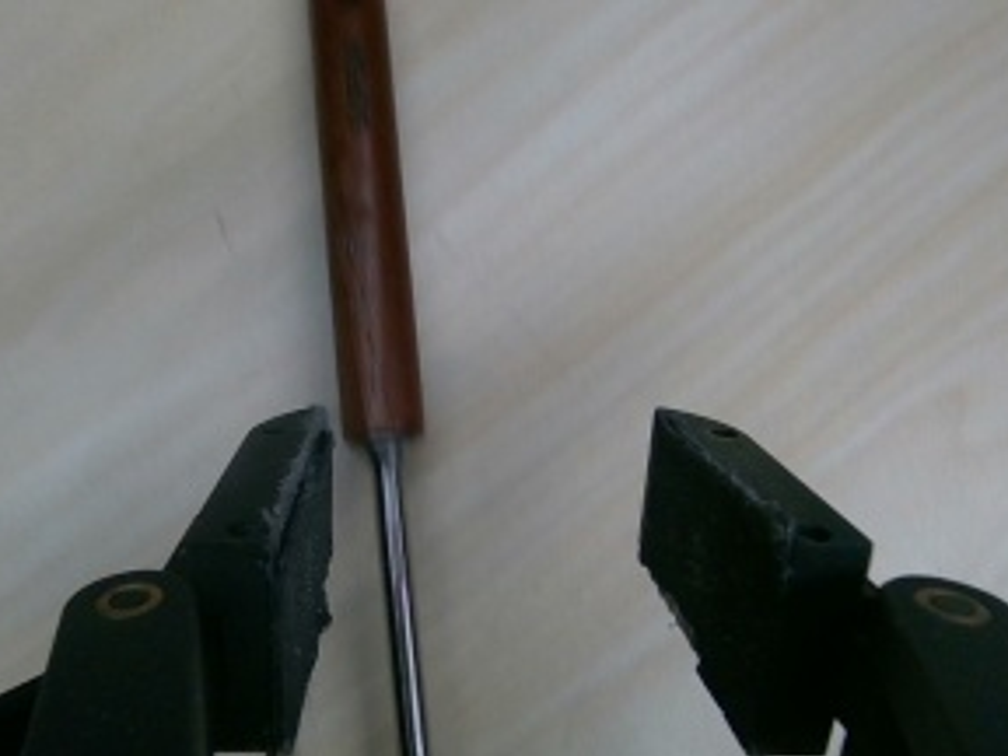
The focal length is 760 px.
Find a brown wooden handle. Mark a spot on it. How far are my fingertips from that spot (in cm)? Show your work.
Where the fingertips would meet: pixel (488, 470), depth ≈ 11.4 cm
Brown wooden handle: pixel (369, 278), depth ≈ 15.6 cm
Ahead = object depth - fingertip depth = 15.6 - 11.4 = 4.2 cm
Right of the fingertips ≈ -2.1 cm
Down from the fingertips ≈ -3.7 cm
Straight-line distance = √(ahead² + right² + down²) = √(4.2² + (-2.1)² + (-3.7)²) = 6.0 cm
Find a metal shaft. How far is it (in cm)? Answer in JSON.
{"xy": [383, 446], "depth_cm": 15.5}
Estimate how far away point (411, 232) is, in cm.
17.3
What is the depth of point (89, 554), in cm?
16.2
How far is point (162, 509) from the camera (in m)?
0.163
